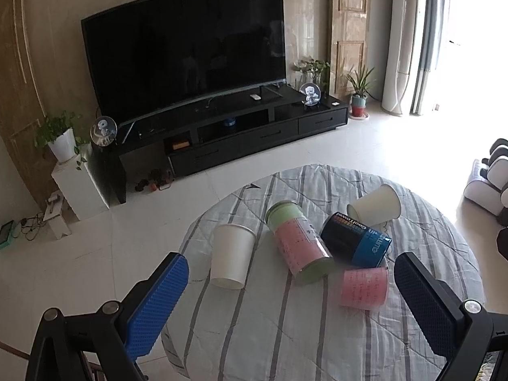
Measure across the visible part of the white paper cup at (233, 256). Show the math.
Actual span ≈ 6.2 cm
Endpoints: (211, 254), (251, 258)
Span in the image = √((251 − 211)² + (258 − 254)²) = 40 px
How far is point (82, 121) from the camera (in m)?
1.28
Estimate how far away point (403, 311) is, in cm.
32.2
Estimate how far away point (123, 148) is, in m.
1.36
